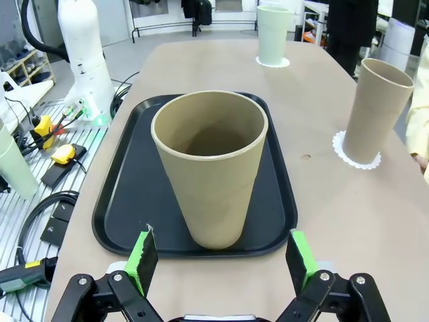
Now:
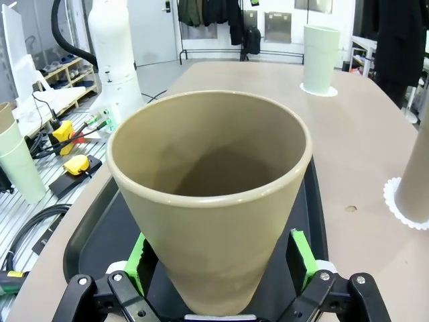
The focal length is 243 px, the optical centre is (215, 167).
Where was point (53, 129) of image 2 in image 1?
[34, 125]
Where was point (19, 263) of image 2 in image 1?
[30, 255]
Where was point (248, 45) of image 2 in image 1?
[199, 17]
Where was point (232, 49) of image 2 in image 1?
[184, 22]
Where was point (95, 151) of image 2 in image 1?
[76, 139]
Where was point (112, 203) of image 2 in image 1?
[119, 177]
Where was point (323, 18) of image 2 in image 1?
out of view
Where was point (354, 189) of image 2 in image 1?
[307, 142]
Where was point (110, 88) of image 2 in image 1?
[83, 79]
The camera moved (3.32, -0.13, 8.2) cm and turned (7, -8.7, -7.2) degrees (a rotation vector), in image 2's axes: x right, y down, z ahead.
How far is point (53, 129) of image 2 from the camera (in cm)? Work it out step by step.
Match in image 1: (34, 125)
Lens distortion: too large to triangulate
Depth by eye ≈ 59.9 cm
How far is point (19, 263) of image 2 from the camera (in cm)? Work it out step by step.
Match in image 1: (30, 255)
Lens distortion: too large to triangulate
Depth by eye ≈ 35.4 cm
